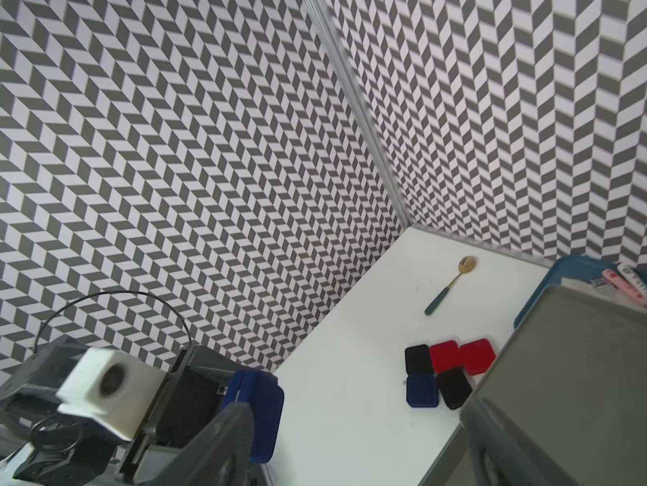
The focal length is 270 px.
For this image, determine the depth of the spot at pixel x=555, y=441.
Approximately 8.9 inches
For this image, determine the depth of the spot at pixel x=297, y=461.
Approximately 21.4 inches
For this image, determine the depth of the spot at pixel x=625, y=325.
Approximately 9.9 inches
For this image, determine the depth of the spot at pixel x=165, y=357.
Approximately 25.5 inches
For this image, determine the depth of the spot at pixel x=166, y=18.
Approximately 20.2 inches
